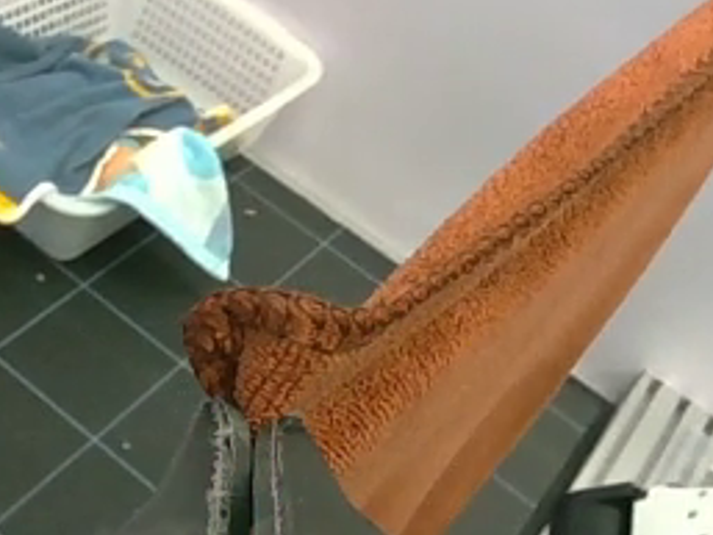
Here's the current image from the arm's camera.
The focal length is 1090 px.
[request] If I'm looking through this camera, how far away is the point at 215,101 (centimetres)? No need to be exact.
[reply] 110 cm
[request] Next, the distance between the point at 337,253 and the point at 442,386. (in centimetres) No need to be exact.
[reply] 83 cm
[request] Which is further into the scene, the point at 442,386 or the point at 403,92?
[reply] the point at 403,92
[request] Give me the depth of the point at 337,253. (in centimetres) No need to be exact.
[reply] 102 cm
